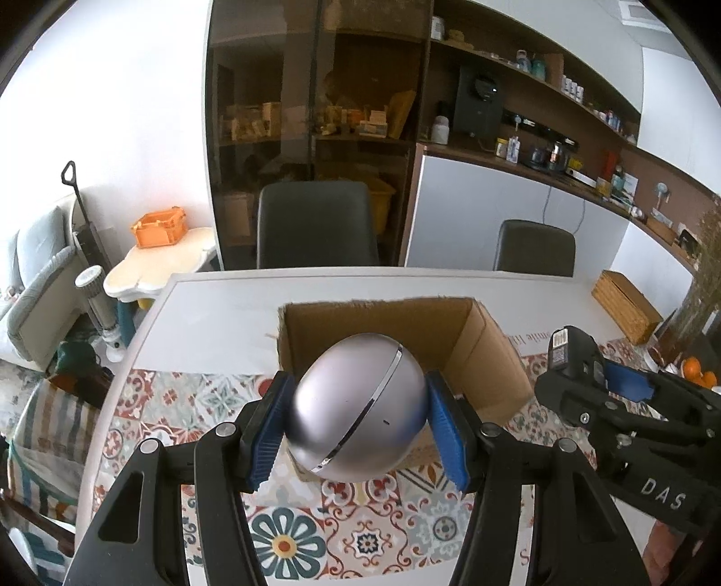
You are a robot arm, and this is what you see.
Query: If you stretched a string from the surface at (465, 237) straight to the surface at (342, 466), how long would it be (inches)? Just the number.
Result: 45.9
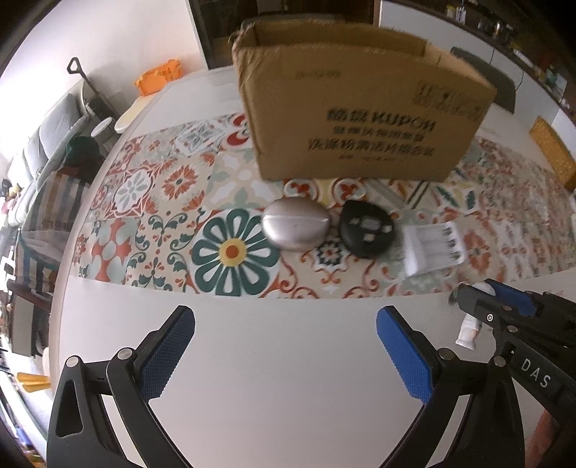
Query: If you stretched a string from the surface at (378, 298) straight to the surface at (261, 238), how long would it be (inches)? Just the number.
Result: 4.8
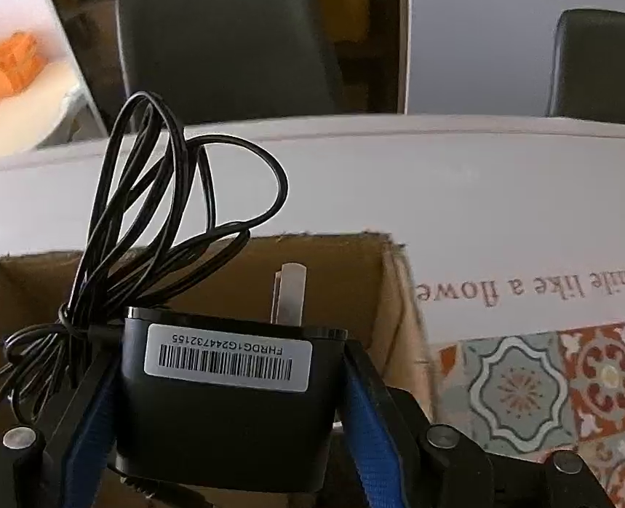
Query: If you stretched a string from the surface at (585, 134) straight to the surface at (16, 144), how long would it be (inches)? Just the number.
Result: 49.1
